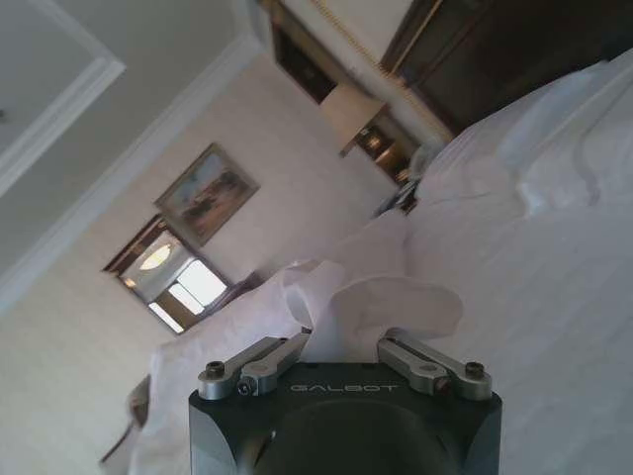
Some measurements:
- Camera distance of the point at (254, 73)? No need to be exact.
- The point at (254, 73) lies at roughly 346 cm from the camera.
- Checking: how far is the point at (596, 307) from my camera right now? No need to be exact.
- The depth of the point at (596, 307) is 51 cm.
- Camera-to-point at (385, 107) range? No need to be exact.
- The depth at the point at (385, 107) is 223 cm.
- What's the depth of the point at (268, 164) in this frame? No need to be exact.
- The point at (268, 164) lies at roughly 351 cm from the camera.
